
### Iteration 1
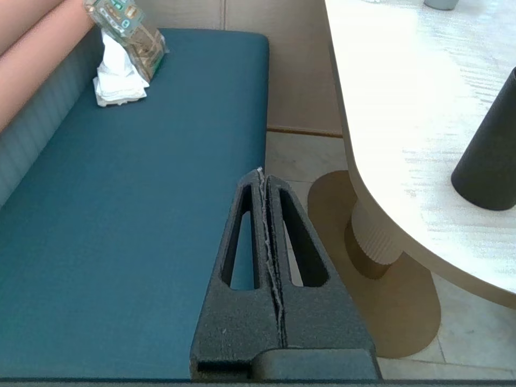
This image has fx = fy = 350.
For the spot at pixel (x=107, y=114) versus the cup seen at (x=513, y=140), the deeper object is the spot at pixel (x=107, y=114).

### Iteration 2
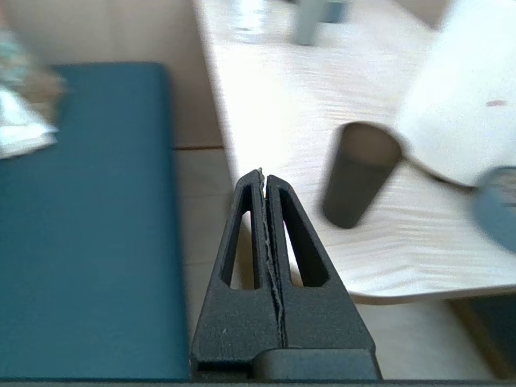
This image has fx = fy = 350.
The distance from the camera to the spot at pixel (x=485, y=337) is 47.2 inches.

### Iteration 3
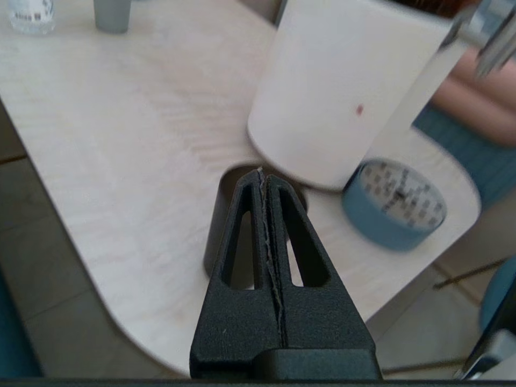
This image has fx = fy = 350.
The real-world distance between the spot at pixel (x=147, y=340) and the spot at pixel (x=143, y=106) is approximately 14.8 inches.

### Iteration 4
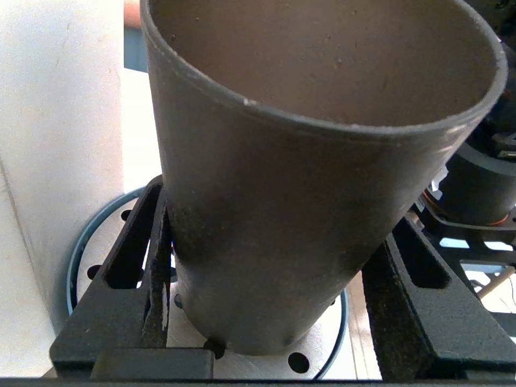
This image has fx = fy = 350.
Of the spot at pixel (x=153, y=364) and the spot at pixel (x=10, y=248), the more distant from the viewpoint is the spot at pixel (x=10, y=248).

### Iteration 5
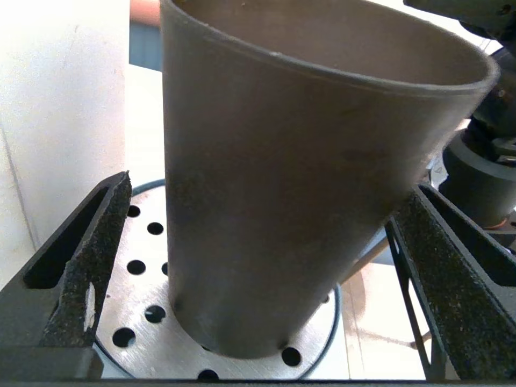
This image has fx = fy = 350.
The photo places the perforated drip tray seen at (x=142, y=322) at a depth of 5.5 inches.
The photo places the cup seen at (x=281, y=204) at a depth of 3.2 inches.

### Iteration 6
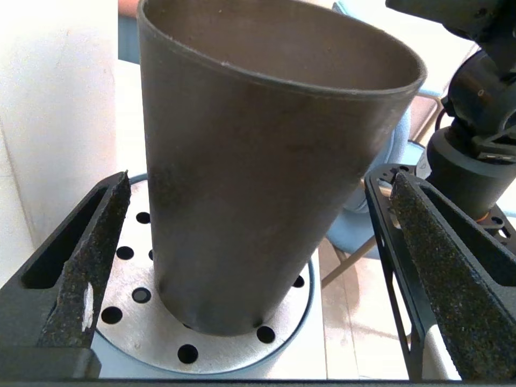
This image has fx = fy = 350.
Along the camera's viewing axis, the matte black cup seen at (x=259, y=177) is 3.5 inches out.
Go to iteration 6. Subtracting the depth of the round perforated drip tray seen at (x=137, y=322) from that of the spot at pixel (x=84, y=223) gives -1.6 inches.
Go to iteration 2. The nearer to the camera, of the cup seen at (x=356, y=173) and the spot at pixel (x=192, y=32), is the cup seen at (x=356, y=173).
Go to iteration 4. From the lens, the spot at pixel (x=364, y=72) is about 5.4 inches away.
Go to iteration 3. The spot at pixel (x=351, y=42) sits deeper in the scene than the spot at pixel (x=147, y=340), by 2.6 inches.
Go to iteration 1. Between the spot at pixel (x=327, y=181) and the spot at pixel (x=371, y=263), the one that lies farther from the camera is the spot at pixel (x=327, y=181).
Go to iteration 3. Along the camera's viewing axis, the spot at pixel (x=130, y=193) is 16.5 inches out.
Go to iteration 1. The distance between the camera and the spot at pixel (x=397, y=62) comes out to 22.4 inches.
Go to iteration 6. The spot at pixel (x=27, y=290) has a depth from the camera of 2.9 inches.
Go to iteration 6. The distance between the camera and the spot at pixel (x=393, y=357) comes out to 41.2 inches.
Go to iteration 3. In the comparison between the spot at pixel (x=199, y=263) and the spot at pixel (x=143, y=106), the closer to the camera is the spot at pixel (x=199, y=263).
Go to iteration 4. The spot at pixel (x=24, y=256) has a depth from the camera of 4.4 inches.
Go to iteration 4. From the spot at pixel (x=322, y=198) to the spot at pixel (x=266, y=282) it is 1.8 inches.
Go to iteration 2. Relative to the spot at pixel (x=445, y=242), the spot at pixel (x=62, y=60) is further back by 34.6 inches.
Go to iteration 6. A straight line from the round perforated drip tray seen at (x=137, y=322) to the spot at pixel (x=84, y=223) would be 2.4 inches long.
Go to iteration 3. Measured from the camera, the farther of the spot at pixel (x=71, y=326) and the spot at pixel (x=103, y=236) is the spot at pixel (x=71, y=326).
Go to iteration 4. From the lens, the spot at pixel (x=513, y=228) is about 14.2 inches away.
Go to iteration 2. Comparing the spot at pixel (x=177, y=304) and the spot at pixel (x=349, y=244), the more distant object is the spot at pixel (x=177, y=304).
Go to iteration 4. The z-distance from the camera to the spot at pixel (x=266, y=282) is 4.5 inches.
